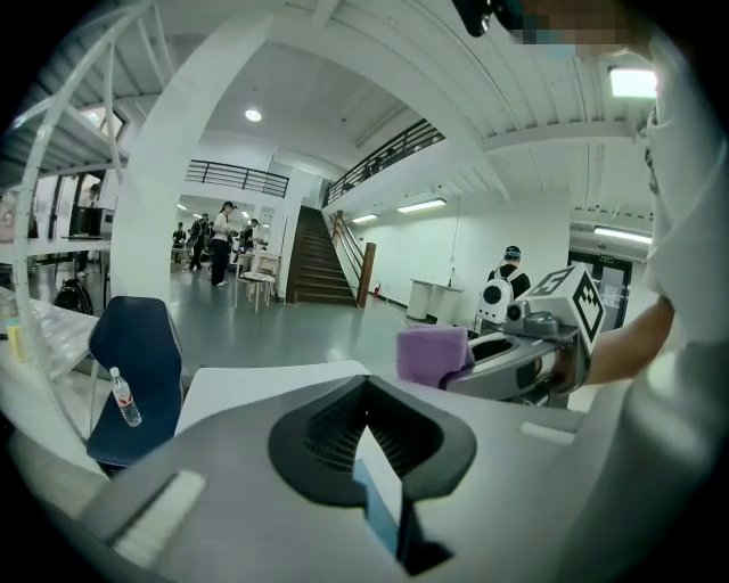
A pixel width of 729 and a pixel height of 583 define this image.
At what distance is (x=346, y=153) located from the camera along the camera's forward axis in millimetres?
5104

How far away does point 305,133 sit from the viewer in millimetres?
4227

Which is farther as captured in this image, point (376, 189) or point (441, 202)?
point (376, 189)

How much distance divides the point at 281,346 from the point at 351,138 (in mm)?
6557

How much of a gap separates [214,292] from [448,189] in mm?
4365

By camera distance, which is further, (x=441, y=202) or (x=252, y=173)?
(x=252, y=173)

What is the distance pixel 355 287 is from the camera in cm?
349.5

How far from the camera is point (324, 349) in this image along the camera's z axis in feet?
5.02

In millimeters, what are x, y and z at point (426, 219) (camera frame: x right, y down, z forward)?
(1288, -1479, 3331)

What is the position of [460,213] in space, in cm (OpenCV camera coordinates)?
(176.2, -140.8, 277.7)

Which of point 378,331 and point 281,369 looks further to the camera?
point 378,331

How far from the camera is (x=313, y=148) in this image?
4697mm

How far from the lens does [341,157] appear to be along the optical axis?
5.13m

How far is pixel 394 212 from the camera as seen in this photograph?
3.97 m

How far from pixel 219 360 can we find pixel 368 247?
8.832 ft

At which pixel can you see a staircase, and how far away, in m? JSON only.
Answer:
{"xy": [310, 256], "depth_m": 3.586}

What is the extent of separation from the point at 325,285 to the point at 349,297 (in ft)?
1.69

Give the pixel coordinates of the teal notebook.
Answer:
(384,502)

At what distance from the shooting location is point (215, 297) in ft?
6.75
